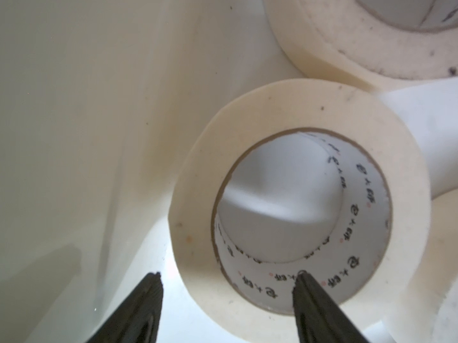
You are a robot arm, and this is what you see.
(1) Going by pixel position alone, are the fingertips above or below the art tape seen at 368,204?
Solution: Below
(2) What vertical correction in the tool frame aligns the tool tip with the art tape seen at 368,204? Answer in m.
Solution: Up by 0.023 metres
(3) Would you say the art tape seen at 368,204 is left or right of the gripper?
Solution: Right
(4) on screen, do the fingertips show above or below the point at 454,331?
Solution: Above
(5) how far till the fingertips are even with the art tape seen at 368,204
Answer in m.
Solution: 0.023 metres
